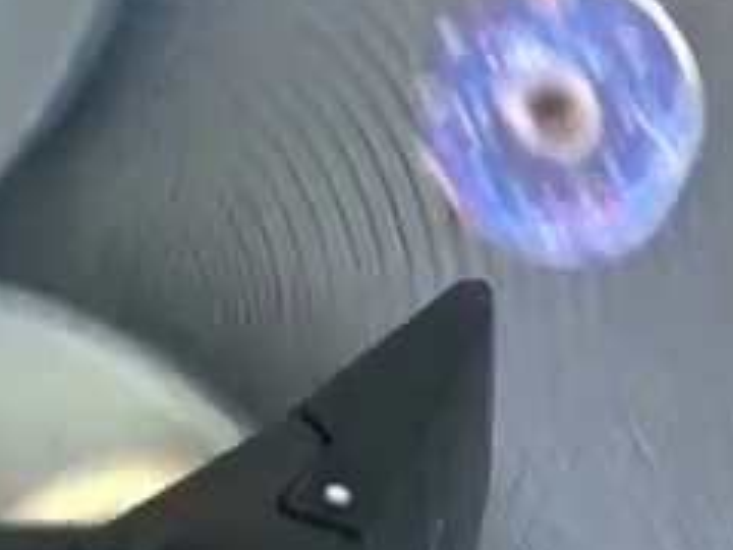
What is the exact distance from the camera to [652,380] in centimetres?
18.0

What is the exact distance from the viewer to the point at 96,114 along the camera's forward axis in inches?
8.40

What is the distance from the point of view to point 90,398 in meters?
0.214

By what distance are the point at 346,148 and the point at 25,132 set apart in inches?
2.27

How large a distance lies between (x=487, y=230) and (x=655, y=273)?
3.2 centimetres

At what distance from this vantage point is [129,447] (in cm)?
21.4

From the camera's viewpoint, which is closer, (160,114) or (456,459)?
(456,459)

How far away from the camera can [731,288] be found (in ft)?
0.567

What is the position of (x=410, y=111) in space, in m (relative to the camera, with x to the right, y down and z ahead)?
(0.009, -0.031, 0.190)

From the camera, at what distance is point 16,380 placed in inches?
8.72

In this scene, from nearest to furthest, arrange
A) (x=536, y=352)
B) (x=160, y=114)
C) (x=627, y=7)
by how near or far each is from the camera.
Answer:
(x=627, y=7) < (x=536, y=352) < (x=160, y=114)

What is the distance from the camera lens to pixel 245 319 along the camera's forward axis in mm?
208

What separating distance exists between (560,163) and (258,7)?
7.0 cm

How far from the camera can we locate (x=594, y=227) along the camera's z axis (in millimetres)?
168

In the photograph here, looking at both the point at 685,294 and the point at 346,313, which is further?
the point at 346,313

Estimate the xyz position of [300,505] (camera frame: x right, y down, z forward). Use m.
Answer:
(-0.004, 0.014, 0.064)

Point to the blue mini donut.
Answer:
[557,111]

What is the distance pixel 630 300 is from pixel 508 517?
1.93 inches
